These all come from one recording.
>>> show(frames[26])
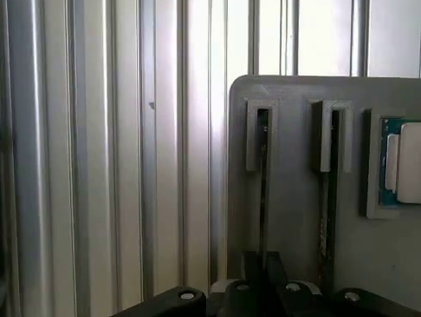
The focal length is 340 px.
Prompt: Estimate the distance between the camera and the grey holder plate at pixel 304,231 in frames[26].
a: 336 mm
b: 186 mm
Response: b: 186 mm

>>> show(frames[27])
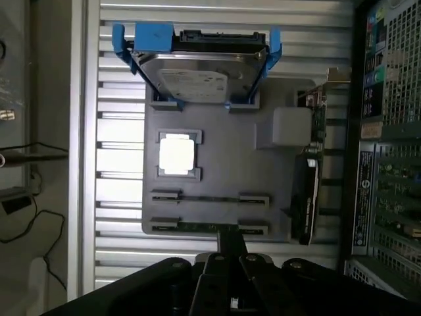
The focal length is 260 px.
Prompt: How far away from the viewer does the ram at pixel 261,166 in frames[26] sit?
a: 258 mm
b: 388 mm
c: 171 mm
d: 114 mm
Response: c: 171 mm

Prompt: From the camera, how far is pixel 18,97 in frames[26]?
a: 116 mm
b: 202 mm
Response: b: 202 mm

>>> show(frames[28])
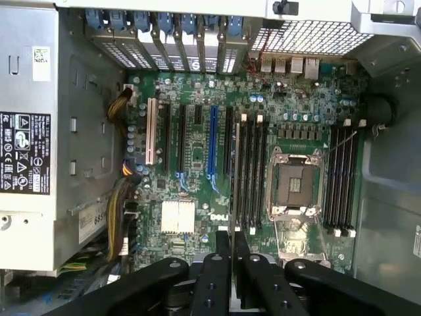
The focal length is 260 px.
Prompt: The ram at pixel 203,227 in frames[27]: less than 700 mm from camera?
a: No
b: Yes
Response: b: Yes

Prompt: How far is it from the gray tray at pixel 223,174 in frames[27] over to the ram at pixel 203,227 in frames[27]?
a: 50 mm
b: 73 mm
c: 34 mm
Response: b: 73 mm

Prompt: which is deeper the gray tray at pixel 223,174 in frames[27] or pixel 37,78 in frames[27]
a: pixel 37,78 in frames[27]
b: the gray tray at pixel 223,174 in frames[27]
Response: a: pixel 37,78 in frames[27]

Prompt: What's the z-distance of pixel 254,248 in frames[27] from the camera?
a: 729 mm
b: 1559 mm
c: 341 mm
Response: c: 341 mm

